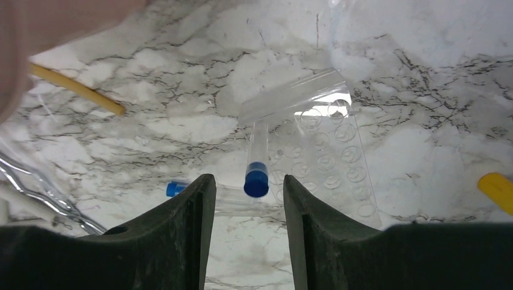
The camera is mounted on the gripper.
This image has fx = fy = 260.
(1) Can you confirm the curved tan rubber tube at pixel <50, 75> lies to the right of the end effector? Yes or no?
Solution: no
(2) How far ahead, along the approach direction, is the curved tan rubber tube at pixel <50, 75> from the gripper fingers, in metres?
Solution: 0.088
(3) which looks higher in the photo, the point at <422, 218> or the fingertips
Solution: the fingertips
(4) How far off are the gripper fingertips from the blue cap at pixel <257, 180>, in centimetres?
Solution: 1.4
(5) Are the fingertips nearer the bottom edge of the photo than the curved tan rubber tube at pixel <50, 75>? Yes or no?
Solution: yes
